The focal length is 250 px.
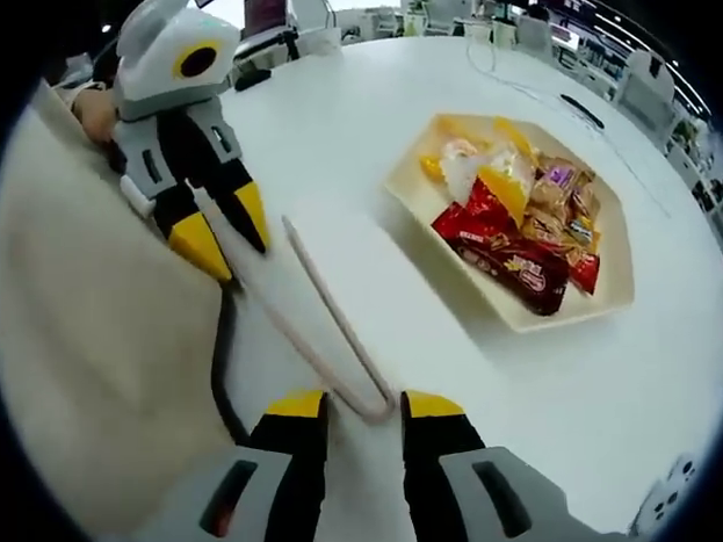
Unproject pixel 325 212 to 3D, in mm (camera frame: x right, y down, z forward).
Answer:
(-28, -45, 186)

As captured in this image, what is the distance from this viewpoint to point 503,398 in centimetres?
10.9

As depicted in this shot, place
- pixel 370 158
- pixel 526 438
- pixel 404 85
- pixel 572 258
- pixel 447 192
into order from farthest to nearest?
pixel 404 85 > pixel 370 158 > pixel 447 192 > pixel 572 258 > pixel 526 438

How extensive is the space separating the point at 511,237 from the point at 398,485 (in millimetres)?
162

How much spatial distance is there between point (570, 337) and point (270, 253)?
0.223m

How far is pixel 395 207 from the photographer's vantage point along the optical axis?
0.588 feet

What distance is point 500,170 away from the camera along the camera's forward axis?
0.426 feet

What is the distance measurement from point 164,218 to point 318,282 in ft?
0.352

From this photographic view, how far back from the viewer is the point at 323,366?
0.134 m

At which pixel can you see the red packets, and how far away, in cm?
[505,251], 13.0 cm

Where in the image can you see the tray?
[593,311]

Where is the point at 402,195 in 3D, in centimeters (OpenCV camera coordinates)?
(2.8, -5.3, 16.4)

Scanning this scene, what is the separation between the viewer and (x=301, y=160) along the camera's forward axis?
0.735ft

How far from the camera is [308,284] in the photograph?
0.159 m

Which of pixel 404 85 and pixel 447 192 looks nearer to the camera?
pixel 447 192

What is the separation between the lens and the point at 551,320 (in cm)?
10.0

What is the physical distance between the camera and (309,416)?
77 millimetres

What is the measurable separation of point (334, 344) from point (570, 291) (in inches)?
6.17

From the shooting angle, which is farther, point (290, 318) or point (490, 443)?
point (290, 318)
